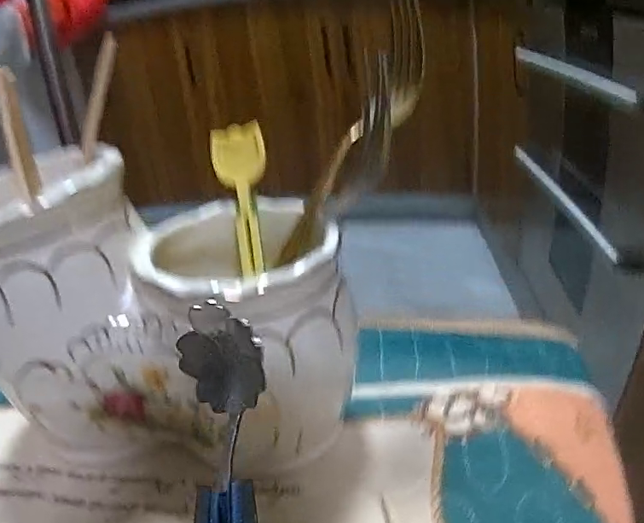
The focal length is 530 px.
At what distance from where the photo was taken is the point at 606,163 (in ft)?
2.32

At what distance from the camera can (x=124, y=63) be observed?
58.27 inches

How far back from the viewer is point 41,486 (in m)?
0.21

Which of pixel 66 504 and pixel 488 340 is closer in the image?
pixel 66 504

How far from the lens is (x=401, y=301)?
4.253 ft

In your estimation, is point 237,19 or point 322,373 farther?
point 237,19

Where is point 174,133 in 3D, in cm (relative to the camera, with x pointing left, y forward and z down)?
(44.6, 158.9, -41.7)

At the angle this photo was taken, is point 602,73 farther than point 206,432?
Yes

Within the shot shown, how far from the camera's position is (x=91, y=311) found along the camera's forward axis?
18.3 cm

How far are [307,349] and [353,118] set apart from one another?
1447 mm

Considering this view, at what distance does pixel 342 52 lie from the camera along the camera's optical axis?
1.46m

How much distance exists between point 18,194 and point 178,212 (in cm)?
154.5

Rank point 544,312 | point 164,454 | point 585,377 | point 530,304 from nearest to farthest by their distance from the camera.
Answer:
point 164,454 < point 585,377 < point 544,312 < point 530,304

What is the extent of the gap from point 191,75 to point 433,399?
1.47 m

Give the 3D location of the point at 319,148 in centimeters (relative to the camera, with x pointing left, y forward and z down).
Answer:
(0.0, 160.5, -35.1)

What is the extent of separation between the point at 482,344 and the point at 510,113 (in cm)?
105.2

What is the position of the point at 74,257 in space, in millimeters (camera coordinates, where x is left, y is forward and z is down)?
(90, 178, -4)

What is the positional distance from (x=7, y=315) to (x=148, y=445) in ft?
0.31

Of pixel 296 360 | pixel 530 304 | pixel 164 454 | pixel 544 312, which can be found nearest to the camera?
pixel 296 360

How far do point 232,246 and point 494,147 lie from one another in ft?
4.28

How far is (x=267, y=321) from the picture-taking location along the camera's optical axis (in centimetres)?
17.9

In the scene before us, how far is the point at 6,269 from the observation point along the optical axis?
0.17 metres

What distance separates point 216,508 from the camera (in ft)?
0.33
